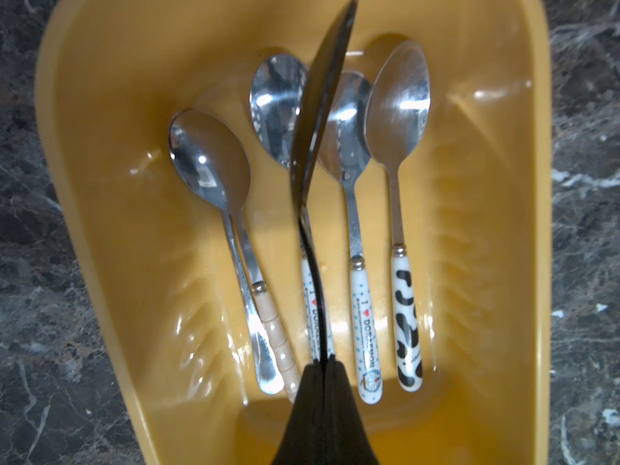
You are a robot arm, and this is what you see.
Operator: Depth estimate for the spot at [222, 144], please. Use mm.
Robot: 130 millimetres
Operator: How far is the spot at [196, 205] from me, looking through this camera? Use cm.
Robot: 14.9 centimetres
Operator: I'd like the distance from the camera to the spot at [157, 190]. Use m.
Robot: 0.129 metres
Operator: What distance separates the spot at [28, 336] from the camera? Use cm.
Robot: 17.2 centimetres
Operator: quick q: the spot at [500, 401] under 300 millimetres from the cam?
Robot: yes
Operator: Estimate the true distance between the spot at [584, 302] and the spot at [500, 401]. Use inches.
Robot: 4.1 inches
